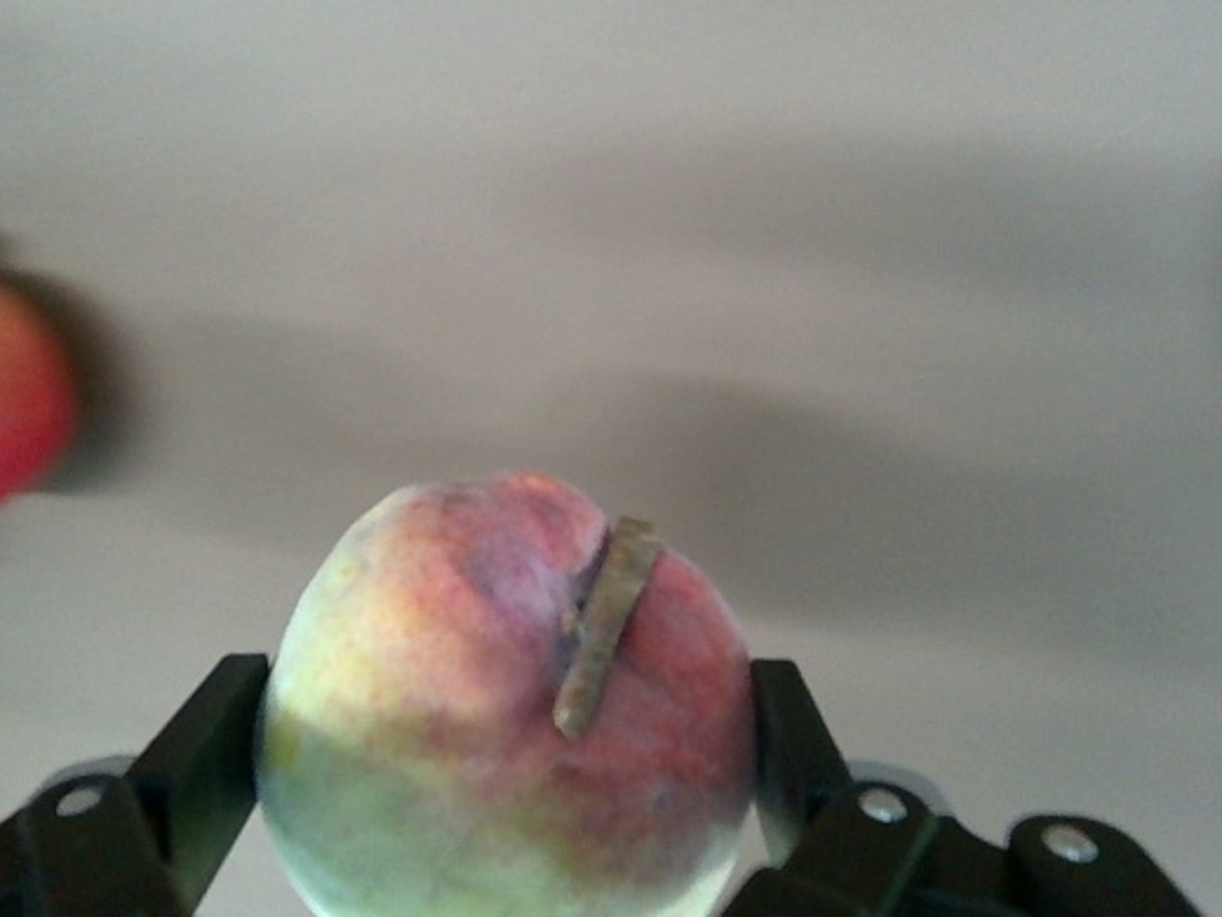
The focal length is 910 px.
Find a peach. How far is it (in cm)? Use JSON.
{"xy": [421, 781], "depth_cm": 11.9}
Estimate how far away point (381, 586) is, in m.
0.133
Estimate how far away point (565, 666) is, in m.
0.129
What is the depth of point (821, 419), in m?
0.260
